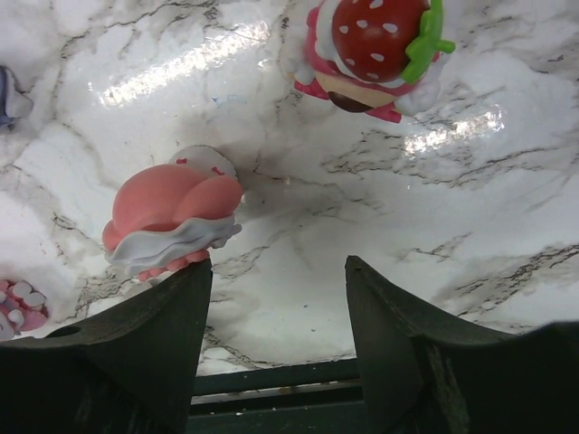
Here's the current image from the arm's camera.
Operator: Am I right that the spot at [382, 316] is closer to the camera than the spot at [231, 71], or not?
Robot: Yes
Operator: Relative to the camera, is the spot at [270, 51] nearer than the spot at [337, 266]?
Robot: Yes
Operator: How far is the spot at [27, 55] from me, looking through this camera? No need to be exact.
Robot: Maybe 0.16 m.
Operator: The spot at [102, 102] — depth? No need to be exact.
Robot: Close to 0.16 m.
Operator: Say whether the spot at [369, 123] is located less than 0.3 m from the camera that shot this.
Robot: Yes
